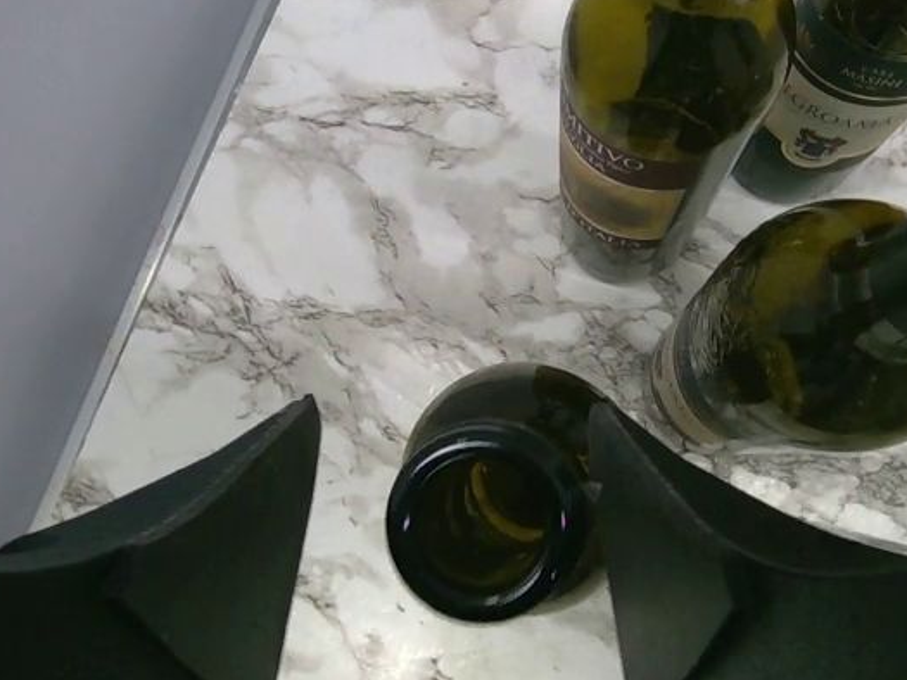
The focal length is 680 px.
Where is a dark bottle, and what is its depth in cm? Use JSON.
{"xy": [837, 332], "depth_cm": 16.5}
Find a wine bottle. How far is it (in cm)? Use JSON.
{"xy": [679, 21], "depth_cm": 18.8}
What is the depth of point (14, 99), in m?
0.342
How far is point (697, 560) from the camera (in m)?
0.076
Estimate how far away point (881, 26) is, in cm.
23.6
